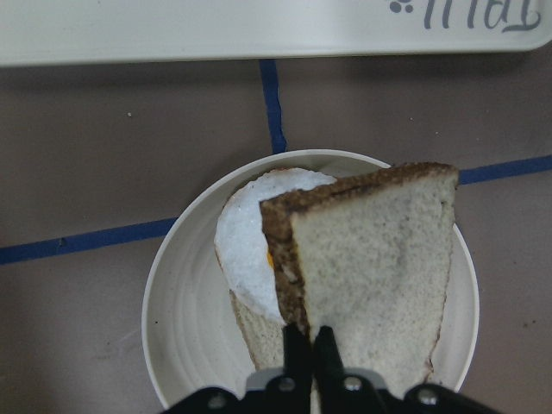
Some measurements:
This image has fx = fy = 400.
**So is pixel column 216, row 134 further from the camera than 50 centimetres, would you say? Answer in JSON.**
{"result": false}

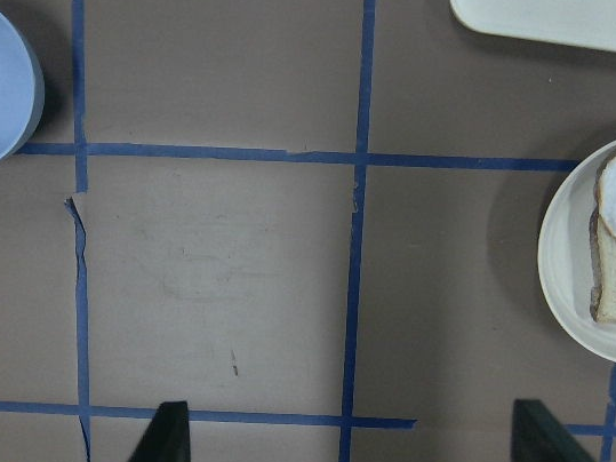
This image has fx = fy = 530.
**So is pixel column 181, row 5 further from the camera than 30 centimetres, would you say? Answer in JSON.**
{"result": true}

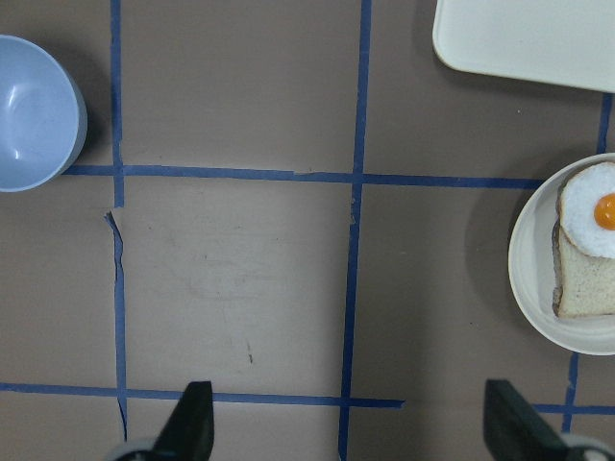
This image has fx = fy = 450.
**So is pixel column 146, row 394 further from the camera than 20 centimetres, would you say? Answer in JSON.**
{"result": true}

